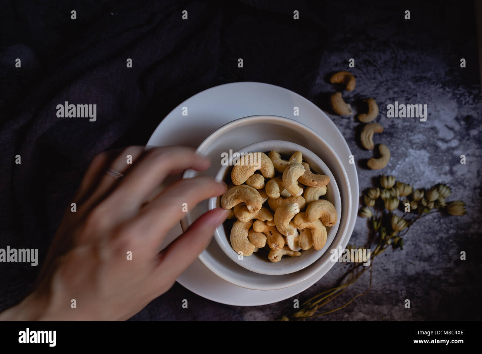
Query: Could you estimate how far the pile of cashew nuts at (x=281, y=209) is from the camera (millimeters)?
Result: Around 323 mm
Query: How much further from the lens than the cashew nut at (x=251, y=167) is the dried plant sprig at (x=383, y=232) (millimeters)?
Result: Around 95 mm
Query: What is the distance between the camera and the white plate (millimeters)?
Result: Around 373 mm
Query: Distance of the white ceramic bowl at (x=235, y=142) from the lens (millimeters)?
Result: Around 364 mm
